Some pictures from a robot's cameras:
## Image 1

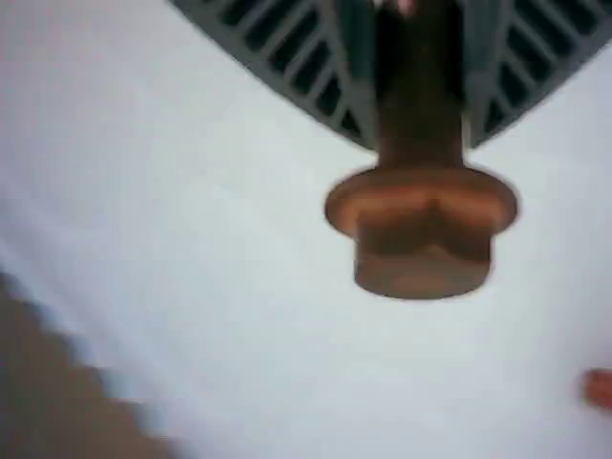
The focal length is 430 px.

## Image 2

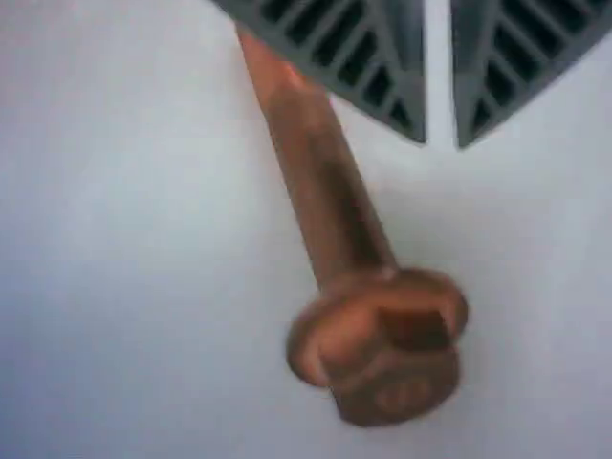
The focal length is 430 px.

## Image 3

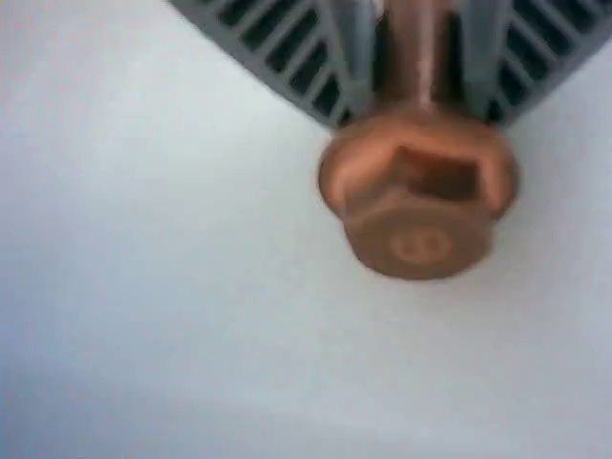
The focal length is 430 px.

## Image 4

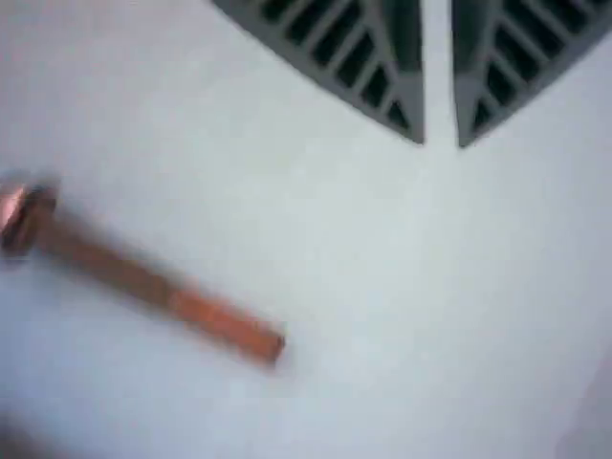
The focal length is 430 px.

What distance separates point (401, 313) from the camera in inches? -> 9.3
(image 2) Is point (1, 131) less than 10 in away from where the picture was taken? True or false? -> true
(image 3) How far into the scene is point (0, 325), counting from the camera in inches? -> 4.9
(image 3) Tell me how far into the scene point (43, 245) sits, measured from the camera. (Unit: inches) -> 4.7
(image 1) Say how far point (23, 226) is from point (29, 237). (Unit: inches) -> 0.2
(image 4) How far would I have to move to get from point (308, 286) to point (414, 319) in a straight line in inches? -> 2.4
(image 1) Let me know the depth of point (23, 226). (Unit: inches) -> 8.0
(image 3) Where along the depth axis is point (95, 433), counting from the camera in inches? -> 5.7
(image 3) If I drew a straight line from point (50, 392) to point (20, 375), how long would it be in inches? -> 0.4
